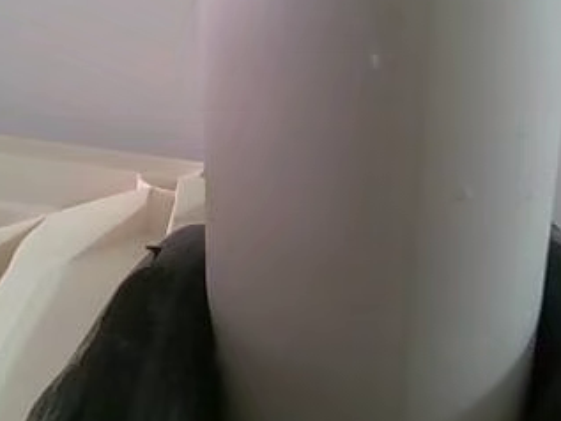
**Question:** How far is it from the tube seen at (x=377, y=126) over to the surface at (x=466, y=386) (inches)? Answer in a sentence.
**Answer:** Between the tube seen at (x=377, y=126) and the surface at (x=466, y=386), the distance is 1.0 inches.

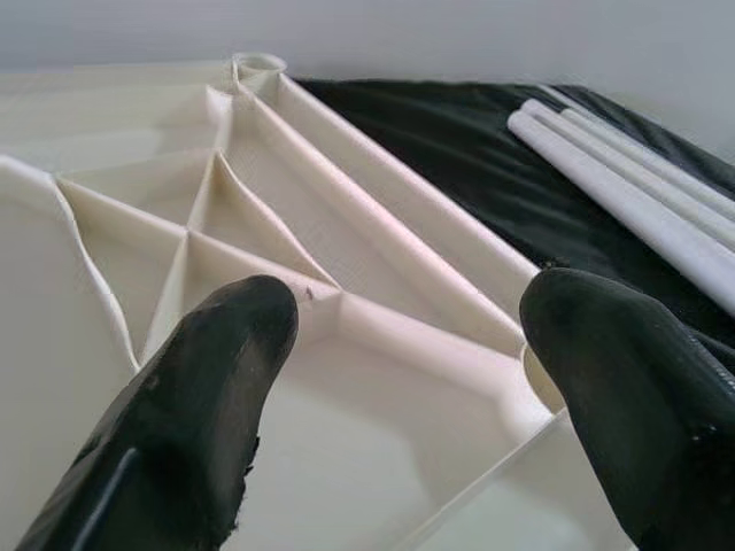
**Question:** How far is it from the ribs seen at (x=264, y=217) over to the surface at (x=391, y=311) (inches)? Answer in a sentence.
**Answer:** Between the ribs seen at (x=264, y=217) and the surface at (x=391, y=311), the distance is 4.2 inches.

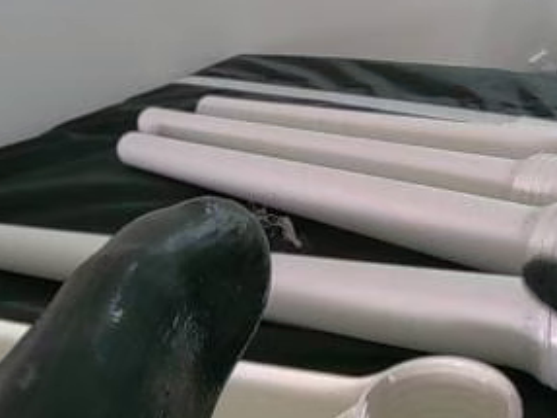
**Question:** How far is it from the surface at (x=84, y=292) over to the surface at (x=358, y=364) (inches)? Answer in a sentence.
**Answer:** Between the surface at (x=84, y=292) and the surface at (x=358, y=364), the distance is 10.4 inches.

